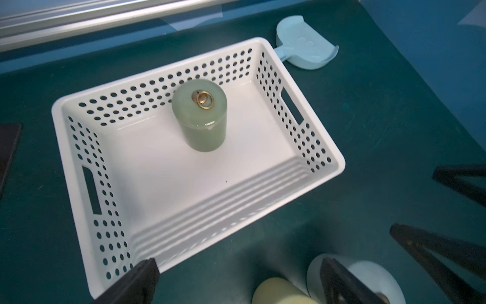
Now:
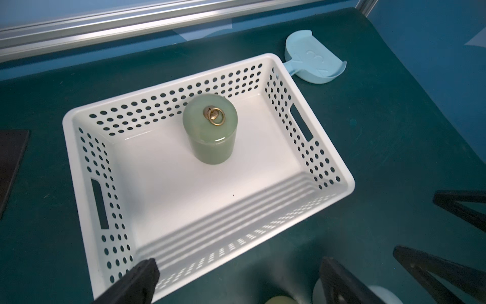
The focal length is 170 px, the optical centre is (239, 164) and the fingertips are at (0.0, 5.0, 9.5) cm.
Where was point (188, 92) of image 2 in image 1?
[178, 79]
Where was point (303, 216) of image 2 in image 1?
[293, 196]
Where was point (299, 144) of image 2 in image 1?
[291, 128]
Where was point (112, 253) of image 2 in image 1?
[105, 237]
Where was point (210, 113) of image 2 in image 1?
[198, 97]
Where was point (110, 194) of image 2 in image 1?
[103, 182]
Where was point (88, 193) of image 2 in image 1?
[80, 180]
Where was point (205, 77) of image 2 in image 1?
[194, 63]
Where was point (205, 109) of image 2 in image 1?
[194, 93]
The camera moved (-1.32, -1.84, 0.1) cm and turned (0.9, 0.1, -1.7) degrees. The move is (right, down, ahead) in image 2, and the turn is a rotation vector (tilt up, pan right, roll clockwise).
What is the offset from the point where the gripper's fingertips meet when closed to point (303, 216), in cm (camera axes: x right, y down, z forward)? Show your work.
Match in image 1: (293, 196)
Lens distortion: small, but non-square pixels can throw off triangulation
Depth ≈ 21.9 cm
Right of the camera ≈ 8.2 cm
Down from the camera ≈ 6.2 cm
From the fingertips = (right, down, depth) - fingertips = (8.2, 6.2, 21.9) - (0.0, 5.0, 9.5) = (8.2, 1.2, 12.4) cm
Between the fingers? no
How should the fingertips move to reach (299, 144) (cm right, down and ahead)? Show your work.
Match in image 1: (291, 128)
Lens distortion: small, but non-square pixels can throw off triangulation
Depth ≈ 31.0 cm
Right of the camera ≈ 10.9 cm
Down from the camera ≈ -3.4 cm
From the fingertips = (right, down, depth) - fingertips = (10.9, -3.4, 31.0) - (0.0, 5.0, 9.5) = (10.9, -8.4, 21.5) cm
Between the fingers? no
